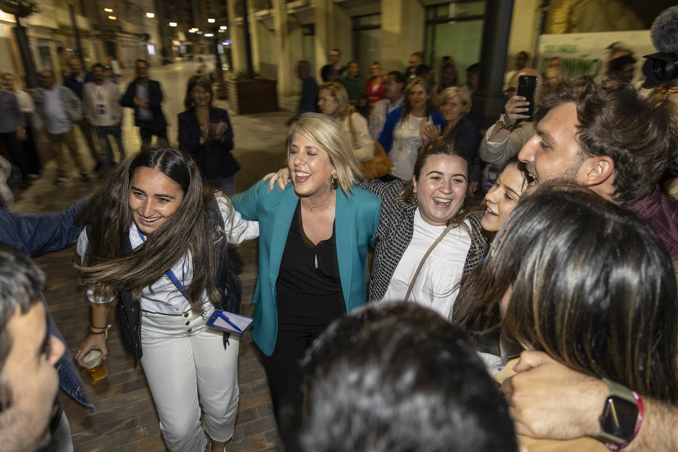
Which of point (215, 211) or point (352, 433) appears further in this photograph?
point (215, 211)

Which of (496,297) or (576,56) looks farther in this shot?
(576,56)

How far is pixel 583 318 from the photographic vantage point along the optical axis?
0.87 m

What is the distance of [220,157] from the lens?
5.03 metres

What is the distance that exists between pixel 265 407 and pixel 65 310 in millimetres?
2696

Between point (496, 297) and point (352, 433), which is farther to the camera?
point (496, 297)

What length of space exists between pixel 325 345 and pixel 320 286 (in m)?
1.74

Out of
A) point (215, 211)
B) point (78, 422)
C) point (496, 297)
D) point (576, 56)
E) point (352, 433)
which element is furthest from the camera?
point (576, 56)

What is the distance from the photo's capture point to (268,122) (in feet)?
47.8

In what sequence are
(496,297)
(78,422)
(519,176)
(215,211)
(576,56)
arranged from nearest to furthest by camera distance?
(496,297) < (519,176) < (215,211) < (78,422) < (576,56)

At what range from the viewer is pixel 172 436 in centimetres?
221

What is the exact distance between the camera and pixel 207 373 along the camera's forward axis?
230 centimetres

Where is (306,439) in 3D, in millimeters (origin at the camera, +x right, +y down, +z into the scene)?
(-53, 345, 605)

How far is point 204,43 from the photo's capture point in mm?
77750

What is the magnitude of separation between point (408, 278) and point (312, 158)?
0.98 metres

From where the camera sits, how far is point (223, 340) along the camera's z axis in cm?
229

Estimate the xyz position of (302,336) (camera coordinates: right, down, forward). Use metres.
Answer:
(-0.24, 0.72, 2.44)

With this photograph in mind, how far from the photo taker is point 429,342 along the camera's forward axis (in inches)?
24.3

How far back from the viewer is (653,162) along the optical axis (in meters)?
1.56

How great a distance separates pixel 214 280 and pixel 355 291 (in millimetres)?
871

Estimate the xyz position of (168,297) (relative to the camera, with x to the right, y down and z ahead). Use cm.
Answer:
(-97, 41, 213)

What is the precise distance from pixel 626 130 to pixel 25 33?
13196 millimetres

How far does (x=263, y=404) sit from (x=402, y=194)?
2.06m
